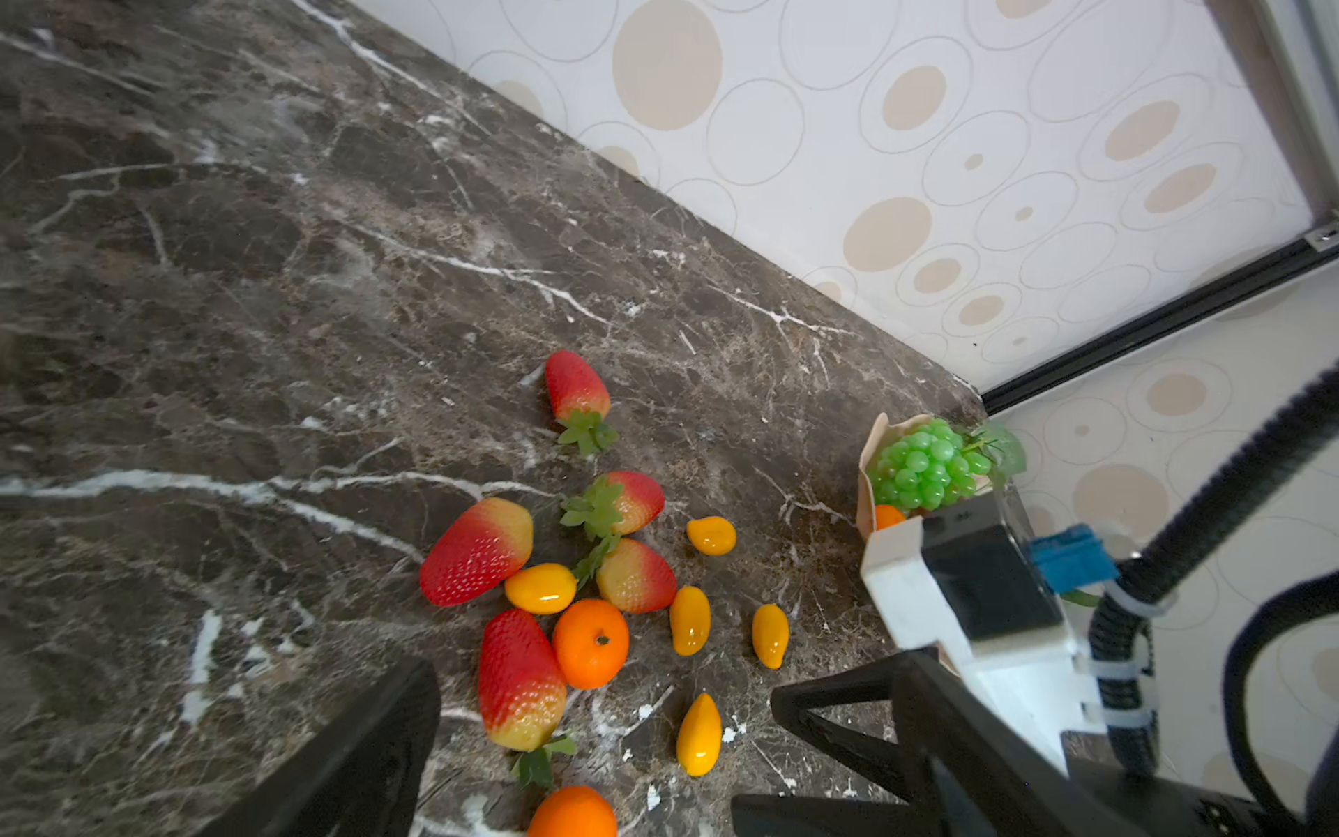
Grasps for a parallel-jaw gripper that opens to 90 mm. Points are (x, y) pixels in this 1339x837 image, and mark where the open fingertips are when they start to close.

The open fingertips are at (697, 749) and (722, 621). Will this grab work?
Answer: No

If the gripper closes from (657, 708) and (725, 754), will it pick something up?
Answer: Yes

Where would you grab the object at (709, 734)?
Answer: [[642, 725], [735, 744]]

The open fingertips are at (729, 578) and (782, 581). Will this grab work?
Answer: No

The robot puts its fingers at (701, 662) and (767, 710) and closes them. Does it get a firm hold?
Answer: No

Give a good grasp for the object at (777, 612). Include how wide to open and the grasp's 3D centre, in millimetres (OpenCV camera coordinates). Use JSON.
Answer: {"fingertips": [[732, 614], [791, 661]], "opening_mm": 60, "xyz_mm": [72, 151, 343]}

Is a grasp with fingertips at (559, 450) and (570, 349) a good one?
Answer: Yes

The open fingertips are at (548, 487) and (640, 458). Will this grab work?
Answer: No

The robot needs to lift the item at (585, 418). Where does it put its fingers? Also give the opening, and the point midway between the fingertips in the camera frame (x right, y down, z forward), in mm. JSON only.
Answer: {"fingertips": [[521, 410], [614, 394]], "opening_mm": 75, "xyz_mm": [-66, -10, 333]}

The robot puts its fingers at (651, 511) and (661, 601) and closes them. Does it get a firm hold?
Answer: No

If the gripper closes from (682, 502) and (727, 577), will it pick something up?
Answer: Yes

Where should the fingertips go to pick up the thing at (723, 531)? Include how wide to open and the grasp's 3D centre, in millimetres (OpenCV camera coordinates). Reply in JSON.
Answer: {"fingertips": [[697, 508], [713, 573]], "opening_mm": 46, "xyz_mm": [31, 86, 352]}

